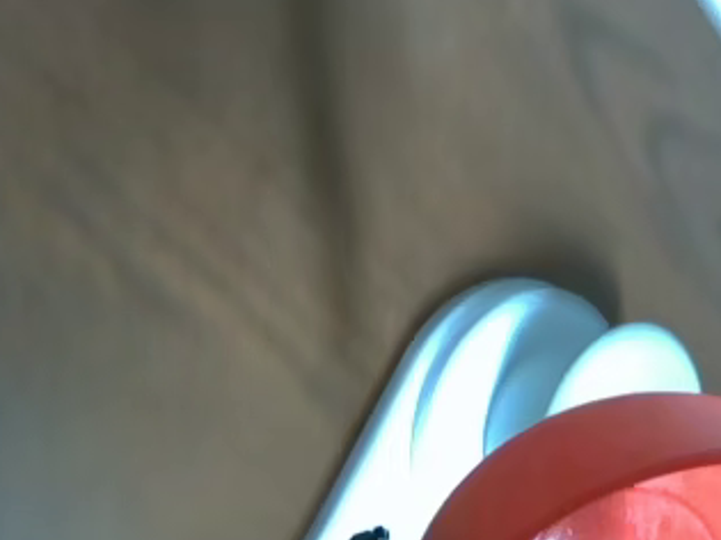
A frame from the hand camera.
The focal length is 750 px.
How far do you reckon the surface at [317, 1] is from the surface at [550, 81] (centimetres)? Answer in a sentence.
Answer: The actual distance between the surface at [317, 1] and the surface at [550, 81] is close to 14.6 centimeters.
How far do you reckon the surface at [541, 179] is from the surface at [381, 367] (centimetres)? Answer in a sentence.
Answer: The actual distance between the surface at [541, 179] and the surface at [381, 367] is close to 14.2 centimeters.
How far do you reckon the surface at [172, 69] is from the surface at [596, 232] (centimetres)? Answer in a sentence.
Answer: The actual distance between the surface at [172, 69] and the surface at [596, 232] is close to 25.7 centimeters.
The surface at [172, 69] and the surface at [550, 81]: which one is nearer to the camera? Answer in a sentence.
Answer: Comparing how far the surface at [172, 69] and the surface at [550, 81] are from the camera, the nearer is the surface at [172, 69].
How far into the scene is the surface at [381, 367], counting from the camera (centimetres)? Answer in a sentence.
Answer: The image puts the surface at [381, 367] at a depth of 35.4 centimeters.
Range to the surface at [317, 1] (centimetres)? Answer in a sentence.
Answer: Along the camera's viewing axis, the surface at [317, 1] is 32.9 centimeters out.
